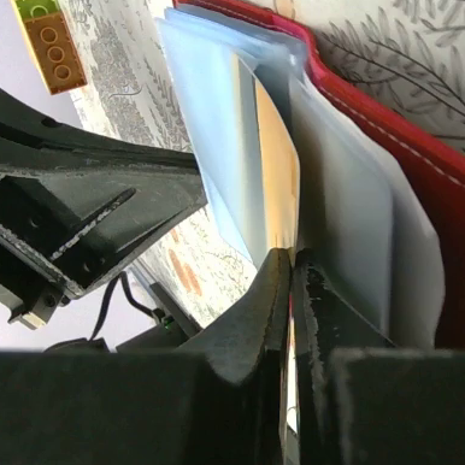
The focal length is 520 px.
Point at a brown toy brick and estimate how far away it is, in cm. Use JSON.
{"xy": [48, 33], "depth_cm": 43.0}
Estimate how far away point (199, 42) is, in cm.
15.4
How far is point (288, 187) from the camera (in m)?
0.137
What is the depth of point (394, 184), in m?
0.106
